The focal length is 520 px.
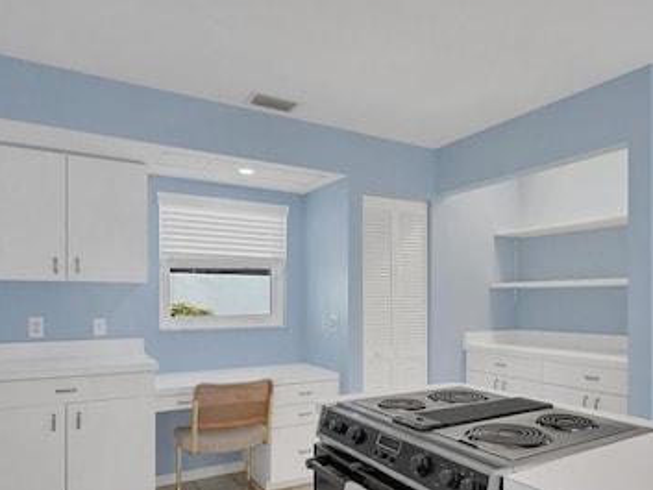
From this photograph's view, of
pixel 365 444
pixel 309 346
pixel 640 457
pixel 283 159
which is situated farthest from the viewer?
pixel 309 346

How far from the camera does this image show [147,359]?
11.2 ft

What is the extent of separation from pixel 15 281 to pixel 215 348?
4.31 ft

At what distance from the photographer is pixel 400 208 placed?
4.00 m

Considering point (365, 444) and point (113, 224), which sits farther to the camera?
point (113, 224)

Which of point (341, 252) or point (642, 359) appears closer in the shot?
point (642, 359)

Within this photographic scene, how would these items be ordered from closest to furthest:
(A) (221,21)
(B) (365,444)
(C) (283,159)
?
(B) (365,444) < (A) (221,21) < (C) (283,159)

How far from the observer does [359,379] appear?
370 centimetres

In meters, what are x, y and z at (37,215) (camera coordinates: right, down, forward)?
(-1.61, -0.16, 3.24)

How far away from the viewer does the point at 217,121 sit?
10.9 feet

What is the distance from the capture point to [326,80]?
2.92 meters

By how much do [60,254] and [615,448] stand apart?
3.07 m

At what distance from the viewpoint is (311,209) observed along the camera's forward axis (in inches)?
169

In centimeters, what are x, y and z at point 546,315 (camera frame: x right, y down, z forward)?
(182, 58, 407)

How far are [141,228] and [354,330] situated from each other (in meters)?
1.54

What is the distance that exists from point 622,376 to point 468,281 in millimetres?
1547

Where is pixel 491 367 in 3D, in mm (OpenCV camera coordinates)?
(1255, 927, 3770)

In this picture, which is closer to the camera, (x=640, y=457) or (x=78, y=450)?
(x=640, y=457)

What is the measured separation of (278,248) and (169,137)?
1.36 m

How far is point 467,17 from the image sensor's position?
2.19 m

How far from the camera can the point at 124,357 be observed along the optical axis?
3.58 m

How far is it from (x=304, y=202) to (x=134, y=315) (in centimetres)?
154

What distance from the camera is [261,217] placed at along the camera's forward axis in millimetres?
4236
